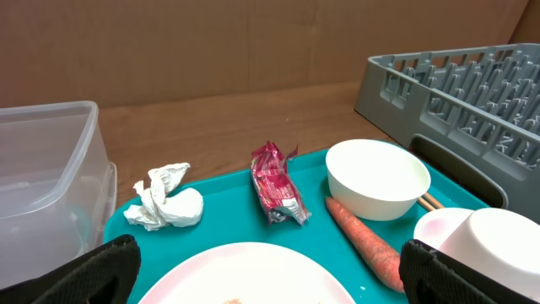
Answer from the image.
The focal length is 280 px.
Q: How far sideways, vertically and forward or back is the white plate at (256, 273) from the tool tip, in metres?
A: 0.013 left, 0.137 down, 0.105 forward
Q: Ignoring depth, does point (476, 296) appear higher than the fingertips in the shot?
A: no
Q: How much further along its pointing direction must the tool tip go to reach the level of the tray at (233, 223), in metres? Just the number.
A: 0.173
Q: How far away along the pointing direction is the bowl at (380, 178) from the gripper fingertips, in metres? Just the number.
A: 0.229
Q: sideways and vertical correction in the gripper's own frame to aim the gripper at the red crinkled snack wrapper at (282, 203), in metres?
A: 0.014 right, 0.123 down
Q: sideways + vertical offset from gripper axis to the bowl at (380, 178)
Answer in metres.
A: 0.140 right, 0.111 down
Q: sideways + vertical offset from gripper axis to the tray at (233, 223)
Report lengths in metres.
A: 0.042 left, 0.137 down
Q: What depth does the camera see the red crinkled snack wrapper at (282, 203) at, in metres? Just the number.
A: 0.324
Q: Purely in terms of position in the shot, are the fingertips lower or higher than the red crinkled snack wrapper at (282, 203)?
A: lower
